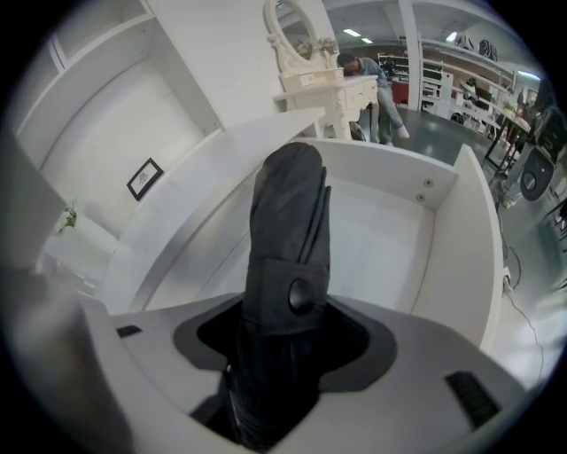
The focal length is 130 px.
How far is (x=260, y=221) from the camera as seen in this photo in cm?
9.6

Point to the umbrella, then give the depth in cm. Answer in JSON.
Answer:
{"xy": [288, 223], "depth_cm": 9.3}

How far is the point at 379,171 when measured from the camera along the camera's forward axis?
184 mm

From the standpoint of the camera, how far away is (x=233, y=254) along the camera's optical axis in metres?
0.223

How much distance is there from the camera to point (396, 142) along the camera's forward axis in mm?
1081

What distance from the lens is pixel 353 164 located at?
0.208m

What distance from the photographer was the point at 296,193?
0.097 metres

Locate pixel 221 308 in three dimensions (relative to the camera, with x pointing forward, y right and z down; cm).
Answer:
(7.5, -4.1, 5.2)

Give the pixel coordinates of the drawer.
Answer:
(465, 231)

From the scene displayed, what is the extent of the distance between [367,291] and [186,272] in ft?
0.826

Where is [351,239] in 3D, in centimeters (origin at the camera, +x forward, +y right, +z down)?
(18.5, 9.8, 1.8)

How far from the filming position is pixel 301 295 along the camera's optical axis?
0.082 meters

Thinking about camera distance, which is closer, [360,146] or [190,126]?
[360,146]

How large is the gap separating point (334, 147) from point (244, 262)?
248 mm

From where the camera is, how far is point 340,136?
0.670 metres

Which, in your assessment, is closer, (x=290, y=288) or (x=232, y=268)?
(x=290, y=288)

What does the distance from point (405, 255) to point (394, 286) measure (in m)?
0.047

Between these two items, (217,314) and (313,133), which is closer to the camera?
(217,314)

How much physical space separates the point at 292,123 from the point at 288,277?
0.738ft
